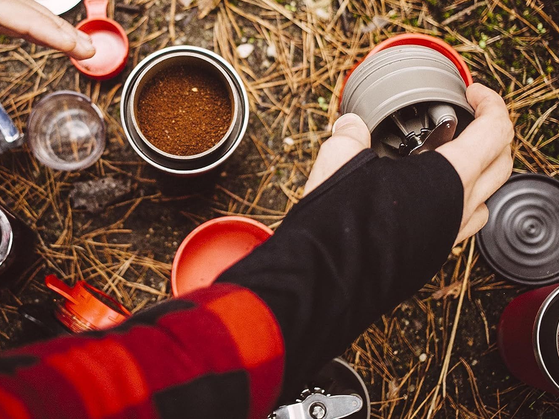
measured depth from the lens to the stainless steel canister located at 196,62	51.5 cm
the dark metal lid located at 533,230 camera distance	54.6 cm
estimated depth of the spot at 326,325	36.3 cm
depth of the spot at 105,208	55.2 cm
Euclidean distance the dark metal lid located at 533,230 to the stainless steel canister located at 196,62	31.5 cm
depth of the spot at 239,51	56.3 cm
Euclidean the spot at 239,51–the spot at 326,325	28.7 cm
